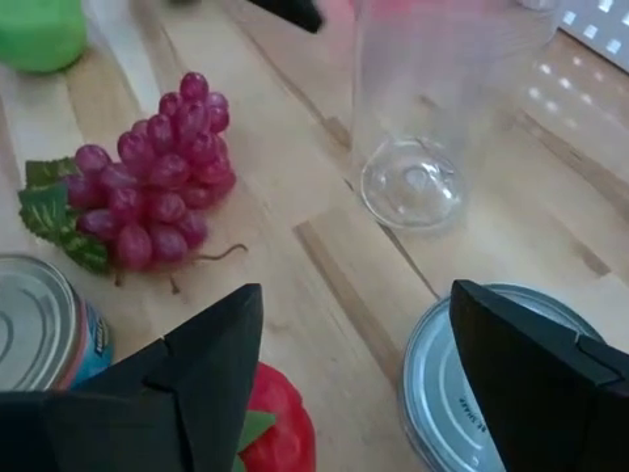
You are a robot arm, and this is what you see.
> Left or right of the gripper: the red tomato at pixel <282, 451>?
Left.
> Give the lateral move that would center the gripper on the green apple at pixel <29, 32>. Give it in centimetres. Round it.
21 cm left.
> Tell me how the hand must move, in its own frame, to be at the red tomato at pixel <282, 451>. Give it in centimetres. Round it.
2 cm left, 6 cm down, 1 cm forward.
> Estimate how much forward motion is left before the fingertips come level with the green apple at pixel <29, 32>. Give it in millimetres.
215 mm.
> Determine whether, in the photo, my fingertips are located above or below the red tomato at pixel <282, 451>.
Above.
